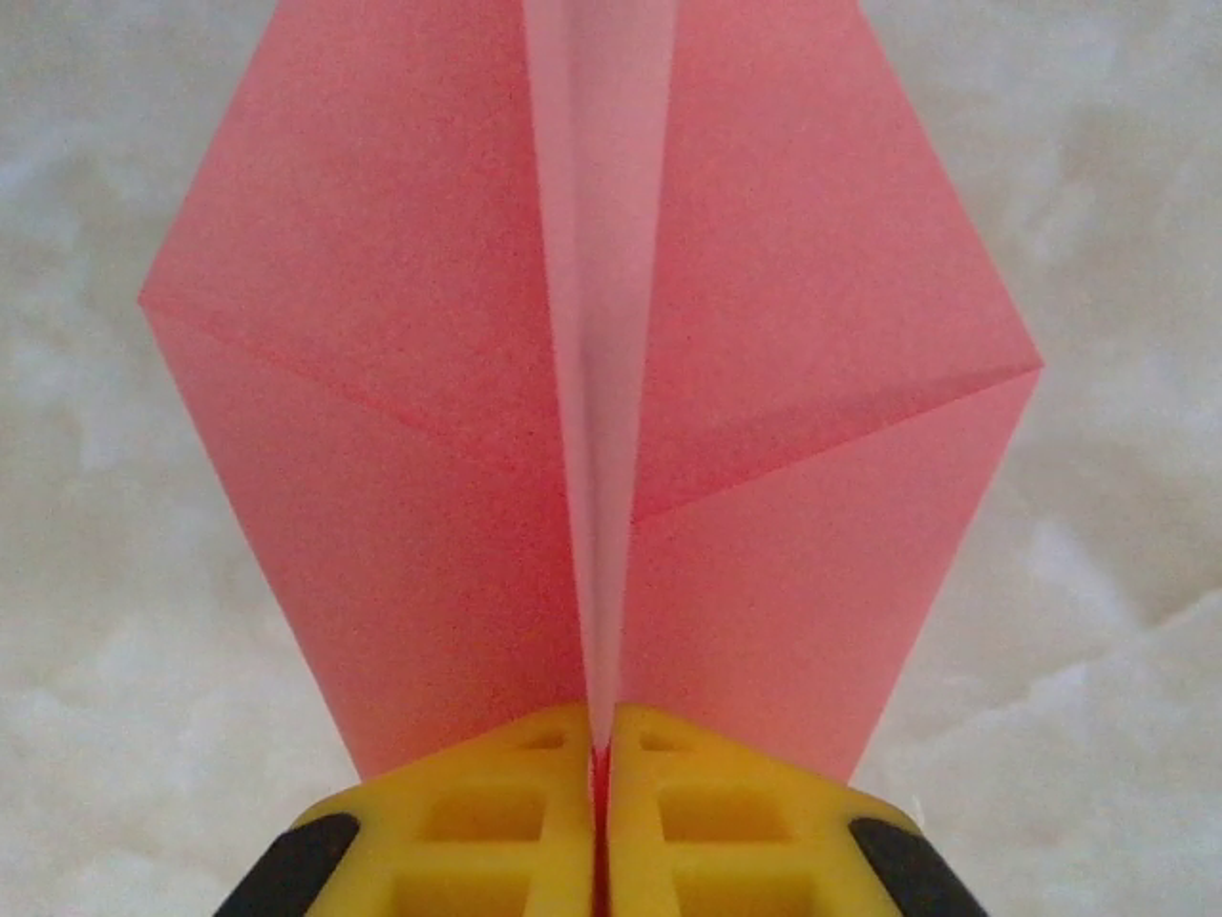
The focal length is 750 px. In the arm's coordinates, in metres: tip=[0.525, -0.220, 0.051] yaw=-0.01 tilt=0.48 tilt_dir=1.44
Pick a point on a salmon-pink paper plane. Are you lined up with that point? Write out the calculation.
Salmon-pink paper plane: pixel (663, 220)
Where the gripper would land: (596, 692)
Offset right in the picture ≈ 0.010 m
Offset up in the picture ≈ 0.072 m
Picture right, in the arm's axes = (cos(yaw), sin(yaw)) = (cos(-0.01), sin(-0.01)) = (1.000, -0.010)
Picture up, in the arm's axes = (-sin(yaw), cos(yaw)) = (0.010, 1.000)
Move = offset right × picture right + offset up × picture up = 0.010 × (1.000, -0.010) + 0.072 × (0.010, 1.000) = (0.011, 0.072) m
Goal = tip + move = (0.525, -0.220) + (0.011, 0.072) = (0.536, -0.148) m
Distance to move = √(0.011² + 0.072²) = 0.073 m
Lined up (within 0.02 m)? 0.073 ≥ 0.02, so no
